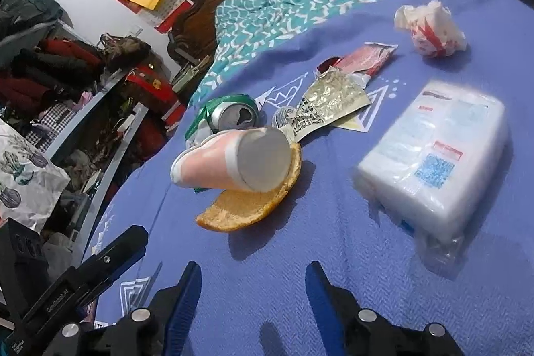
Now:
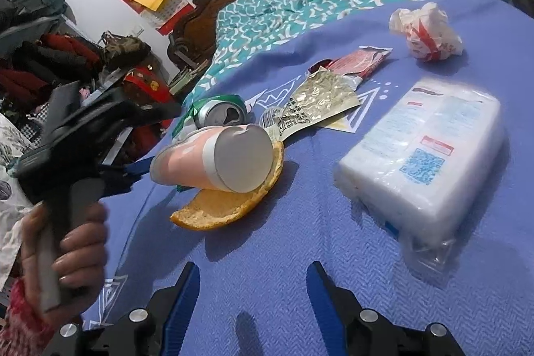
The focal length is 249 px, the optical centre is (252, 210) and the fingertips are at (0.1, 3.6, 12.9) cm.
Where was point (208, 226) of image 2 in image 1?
[233, 228]
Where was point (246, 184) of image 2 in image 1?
[267, 185]
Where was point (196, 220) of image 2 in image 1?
[221, 222]
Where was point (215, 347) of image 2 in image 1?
[245, 342]
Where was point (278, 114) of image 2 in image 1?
[291, 114]
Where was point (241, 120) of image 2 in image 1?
[254, 120]
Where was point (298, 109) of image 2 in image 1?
[311, 110]
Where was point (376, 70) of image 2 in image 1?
[383, 66]
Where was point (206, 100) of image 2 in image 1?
[216, 101]
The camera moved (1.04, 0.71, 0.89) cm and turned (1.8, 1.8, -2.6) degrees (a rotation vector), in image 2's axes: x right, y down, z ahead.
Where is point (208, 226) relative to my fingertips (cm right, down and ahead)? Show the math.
In image 1: (233, 228)
Lens distortion: small
Without the rotation = (233, 228) rotated by (-1.8, -1.8, 2.6) degrees = (224, 235)
Shift in x = 224 − 208 = 16 px
Pixels from centre = 224 − 252 = -28 px
Depth = (focal length × move right − pixels from centre × move ahead) ÷ shift = (249 × 1.04 − (-28) × 0.89) ÷ 16 = (258.96 − (-24.92)) ÷ 16 = 283.88 ÷ 16 = 17.7 cm
Right of the camera = (x − centre x) × depth ÷ focal length = (208 − 252) × 17.7 ÷ 249 = -3.1 cm
Down from the camera = (y − centre y) × depth ÷ focal length = (226 − 210) × 17.7 ÷ 249 = 1.1 cm
From the fingertips = (right, down, depth) − fingertips = (-3.1, 1.1, 17.7) − (0.1, 3.6, 12.9) = (-3.2, -2.5, 4.8) cm
Between the fingers? no
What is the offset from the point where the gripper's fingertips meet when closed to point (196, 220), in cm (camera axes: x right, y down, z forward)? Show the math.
In image 1: (221, 222)
Lens distortion: small
Without the rotation = (221, 222) rotated by (-1.8, -1.8, 2.6) degrees = (212, 228)
Shift in x = 212 − 196 = 16 px
Pixels from centre = 212 − 252 = -40 px
Depth = (focal length × move right − pixels from centre × move ahead) ÷ shift = (249 × 1.04 − (-40) × 0.89) ÷ 16 = (258.96 − (-35.6)) ÷ 16 = 294.56 ÷ 16 = 18.4 cm
Right of the camera = (x − centre x) × depth ÷ focal length = (196 − 252) × 18.4 ÷ 249 = -4.1 cm
Down from the camera = (y − centre y) × depth ÷ focal length = (220 − 210) × 18.4 ÷ 249 = 0.7 cm
From the fingertips = (right, down, depth) − fingertips = (-4.1, 0.7, 18.4) − (0.1, 3.6, 12.9) = (-4.2, -2.9, 5.5) cm
Between the fingers? no
